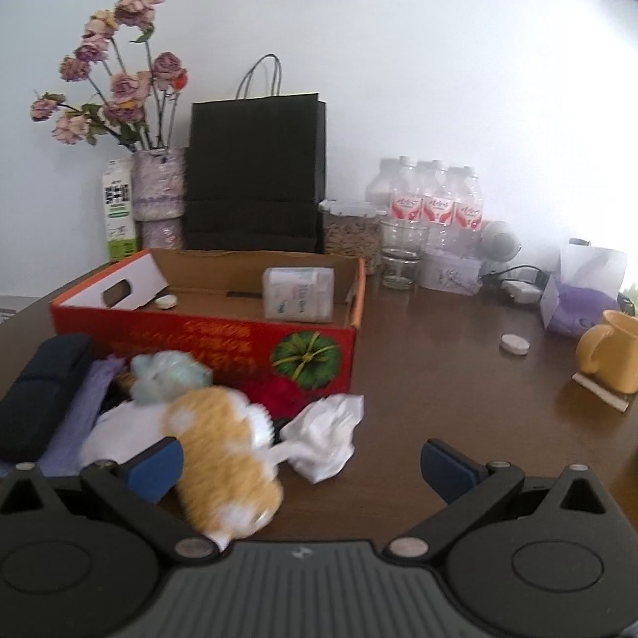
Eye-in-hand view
Query: Is the claim 'the glossy yellow mug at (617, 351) is not on the right side of the photo' correct?
(A) yes
(B) no
Result: (B) no
Query: If a loop walks image rows from top to bottom, which of the white tissue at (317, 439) or the white plastic bottle at (404, 187) does it hit first?
(A) the white tissue
(B) the white plastic bottle
Result: (B) the white plastic bottle
Query: If the arm drove the camera straight at either of the white tissue or the white plastic bottle at (404, 187) at the same speed, which would leave more time to stop before impact?
(A) the white plastic bottle
(B) the white tissue
Result: (A) the white plastic bottle
Query: Seen from the camera, which direction should I sweep my arm to get from the white tissue over to the glossy yellow mug: left or right?
(A) left
(B) right
Result: (B) right
Query: Sorting by position in the frame with the highest in the image listed first, which of the white tissue or the white plastic bottle at (404, 187) comes first?
(A) the white plastic bottle
(B) the white tissue
Result: (A) the white plastic bottle
